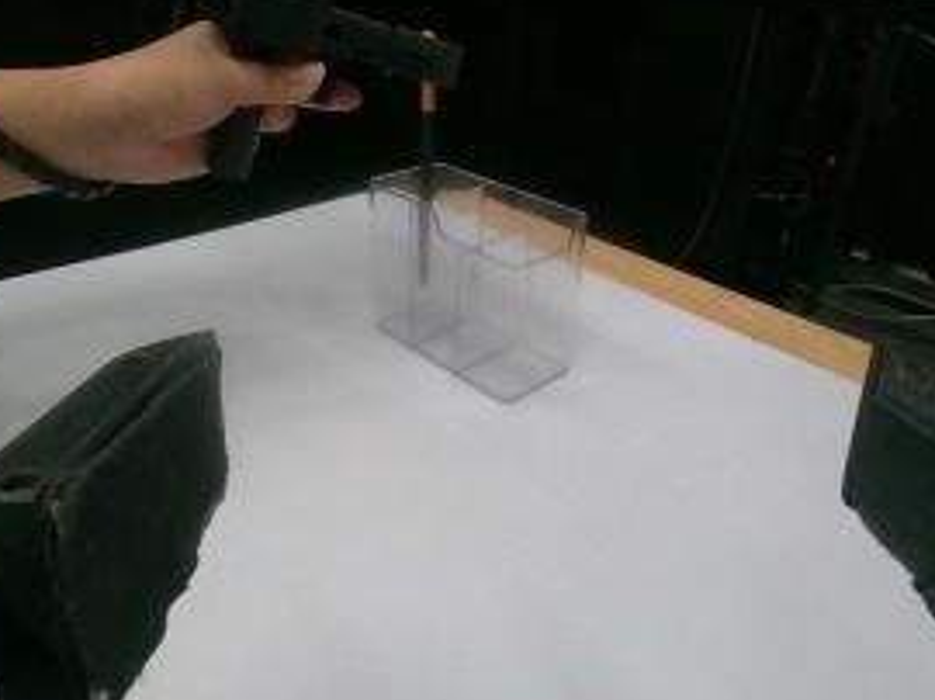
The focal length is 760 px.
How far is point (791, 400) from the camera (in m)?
0.444
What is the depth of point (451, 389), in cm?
44.5
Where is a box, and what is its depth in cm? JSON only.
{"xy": [507, 296], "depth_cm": 39.9}
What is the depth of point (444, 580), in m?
0.320
